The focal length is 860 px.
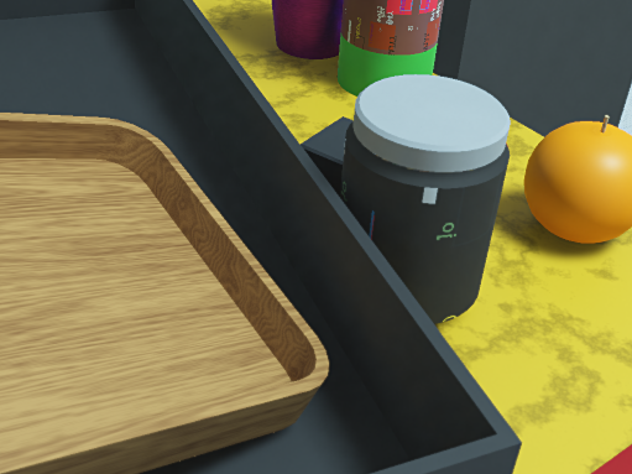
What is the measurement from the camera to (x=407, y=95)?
436mm

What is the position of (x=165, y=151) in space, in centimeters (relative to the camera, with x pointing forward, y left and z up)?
(47.6, 8.2, 4.7)

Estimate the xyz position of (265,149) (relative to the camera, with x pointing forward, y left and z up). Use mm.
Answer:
(503, 29, 51)

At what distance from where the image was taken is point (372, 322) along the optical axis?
15.73 inches

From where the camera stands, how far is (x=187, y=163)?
57.8 centimetres

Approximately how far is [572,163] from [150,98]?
31.6 centimetres

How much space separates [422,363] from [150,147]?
0.208 metres

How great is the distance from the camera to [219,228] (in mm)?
444

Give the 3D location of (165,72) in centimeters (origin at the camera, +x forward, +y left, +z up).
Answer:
(68.4, 11.8, 12.9)

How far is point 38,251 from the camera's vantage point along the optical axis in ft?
1.316

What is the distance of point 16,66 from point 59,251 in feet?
1.055

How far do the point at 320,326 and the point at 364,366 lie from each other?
0.149 ft

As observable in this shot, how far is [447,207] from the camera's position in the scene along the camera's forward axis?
1.354 ft

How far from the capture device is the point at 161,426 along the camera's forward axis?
1.052 feet

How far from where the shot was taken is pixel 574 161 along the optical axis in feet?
1.630

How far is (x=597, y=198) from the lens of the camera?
0.492 meters
